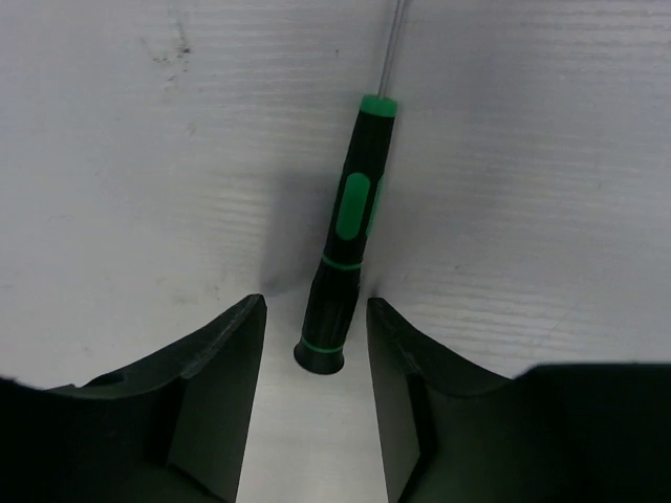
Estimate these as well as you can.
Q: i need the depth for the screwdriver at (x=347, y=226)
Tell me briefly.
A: Somewhere near 12.2 cm.
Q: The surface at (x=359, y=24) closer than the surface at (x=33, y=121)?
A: Yep.
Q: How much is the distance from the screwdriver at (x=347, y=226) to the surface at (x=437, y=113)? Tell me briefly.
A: Around 4.0 cm, point to point.
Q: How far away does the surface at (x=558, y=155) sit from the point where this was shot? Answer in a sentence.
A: It's roughly 11.4 cm from the lens.
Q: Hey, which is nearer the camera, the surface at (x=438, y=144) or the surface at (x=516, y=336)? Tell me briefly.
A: Going with the surface at (x=438, y=144).
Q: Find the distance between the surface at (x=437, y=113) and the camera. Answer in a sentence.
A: It's roughly 11.1 cm from the lens.
